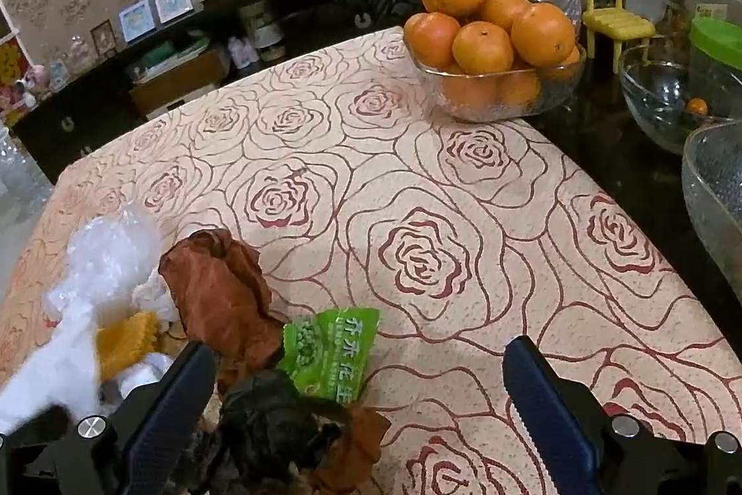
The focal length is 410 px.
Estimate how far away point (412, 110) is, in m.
0.396
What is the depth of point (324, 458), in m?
0.144
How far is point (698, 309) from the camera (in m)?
0.178
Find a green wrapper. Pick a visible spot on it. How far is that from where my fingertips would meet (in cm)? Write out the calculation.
Where the fingertips would meet: at (362, 350), depth: about 12.9 cm
Green wrapper: at (328, 346), depth: about 21.2 cm
Forward = object depth - fingertip depth = 21.2 - 12.9 = 8.3 cm
Right of the fingertips: about -1.8 cm
Down from the fingertips: about 2.1 cm
Straight-line distance = sqrt(forward^2 + right^2 + down^2) = sqrt(8.3^2 + (-1.8)^2 + 2.1^2) = 8.7 cm
